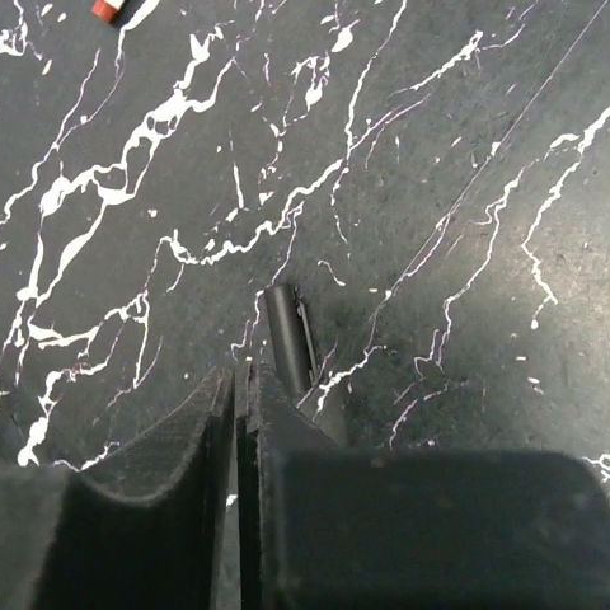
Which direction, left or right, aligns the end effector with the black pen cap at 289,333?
Right.

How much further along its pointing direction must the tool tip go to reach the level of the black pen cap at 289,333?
0.042 m.

